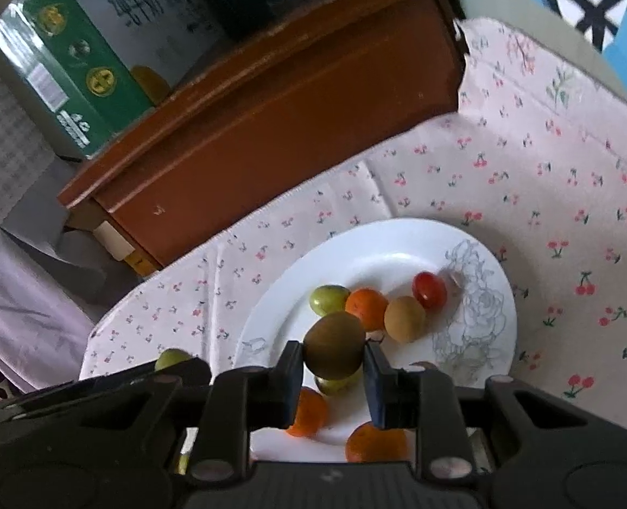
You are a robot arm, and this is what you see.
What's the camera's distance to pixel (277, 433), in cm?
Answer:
It's about 24.3 centimetres away.
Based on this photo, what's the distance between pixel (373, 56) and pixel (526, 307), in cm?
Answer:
Looks like 26.7 centimetres.
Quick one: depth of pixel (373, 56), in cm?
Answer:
I'd estimate 34.9 centimetres.
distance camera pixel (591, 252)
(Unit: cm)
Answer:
21.5 centimetres, roughly.
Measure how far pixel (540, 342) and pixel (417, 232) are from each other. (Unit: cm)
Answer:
Estimated: 12.4 centimetres.
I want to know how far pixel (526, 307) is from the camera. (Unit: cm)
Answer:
Looks like 22.0 centimetres.
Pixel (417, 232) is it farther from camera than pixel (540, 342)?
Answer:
Yep.
